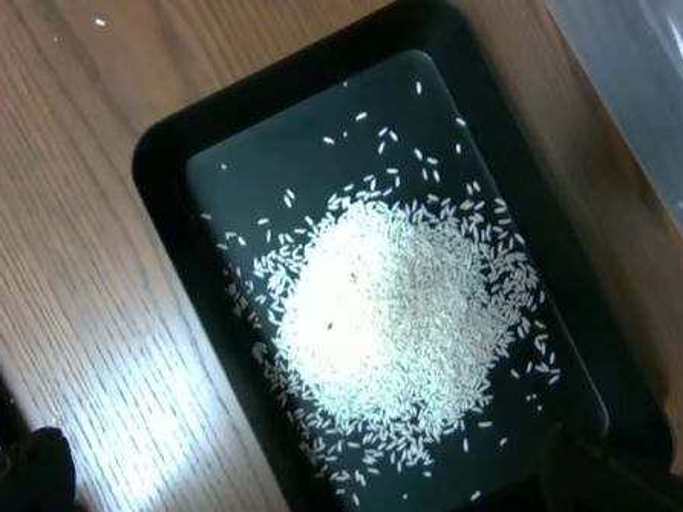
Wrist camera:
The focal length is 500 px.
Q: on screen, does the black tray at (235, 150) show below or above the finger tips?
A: Above.
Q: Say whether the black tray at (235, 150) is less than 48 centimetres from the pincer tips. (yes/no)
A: Yes.
